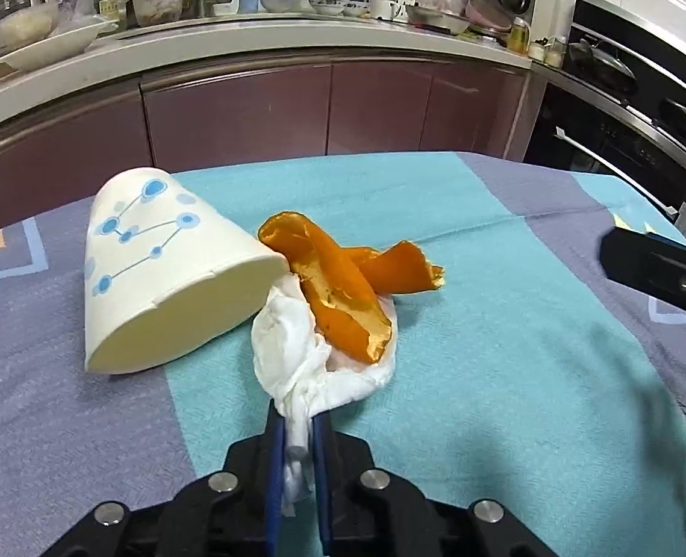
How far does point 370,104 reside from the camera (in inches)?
27.98

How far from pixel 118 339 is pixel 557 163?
1564 millimetres

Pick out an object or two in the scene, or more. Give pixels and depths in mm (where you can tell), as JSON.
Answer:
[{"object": "crumpled white tissue", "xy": [310, 360], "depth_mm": 120}, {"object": "cloth-covered table", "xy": [503, 348], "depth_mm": 167}, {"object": "oven", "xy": [653, 125]}]

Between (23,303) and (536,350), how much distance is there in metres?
0.27

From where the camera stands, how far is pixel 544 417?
0.465 ft

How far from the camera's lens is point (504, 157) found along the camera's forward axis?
142.8 centimetres

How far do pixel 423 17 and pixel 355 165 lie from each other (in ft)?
3.67

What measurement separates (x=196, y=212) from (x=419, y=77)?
812 mm

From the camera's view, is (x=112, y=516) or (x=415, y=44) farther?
(x=415, y=44)

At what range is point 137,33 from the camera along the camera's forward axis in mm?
630

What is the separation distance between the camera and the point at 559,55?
4.271 feet

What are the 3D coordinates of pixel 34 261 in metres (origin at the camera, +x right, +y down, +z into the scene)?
(-0.182, -0.016, 0.165)

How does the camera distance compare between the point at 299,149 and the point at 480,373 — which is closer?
the point at 480,373

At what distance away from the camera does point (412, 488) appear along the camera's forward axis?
7.1 centimetres

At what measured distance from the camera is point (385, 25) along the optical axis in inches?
29.72

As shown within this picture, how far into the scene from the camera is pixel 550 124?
3.925 feet

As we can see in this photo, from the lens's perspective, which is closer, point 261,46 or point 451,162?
point 451,162

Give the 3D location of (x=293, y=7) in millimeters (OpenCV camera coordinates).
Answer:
(-118, -849, 920)
